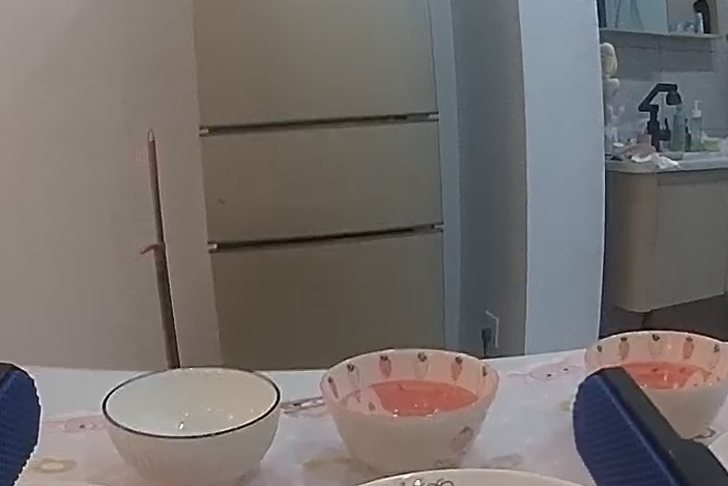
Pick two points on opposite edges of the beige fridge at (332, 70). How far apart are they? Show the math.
Physical size ≈ 50.2 cm
Endpoints: (198, 79), (432, 64)
Apparent size = √((432 − 198)² + (79 − 64)²) = 234 px
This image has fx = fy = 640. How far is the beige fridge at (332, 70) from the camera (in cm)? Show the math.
Depth = focal length × physical size ÷ apparent size = 640 × 50.2 ÷ 234 = 137.3 cm
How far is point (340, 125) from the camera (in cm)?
133.7
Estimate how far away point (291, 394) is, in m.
0.538
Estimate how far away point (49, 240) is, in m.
1.747
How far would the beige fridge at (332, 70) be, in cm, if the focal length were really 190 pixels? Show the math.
Depth = focal length × physical size ÷ apparent size = 190 × 50.2 ÷ 234 = 40.8 cm
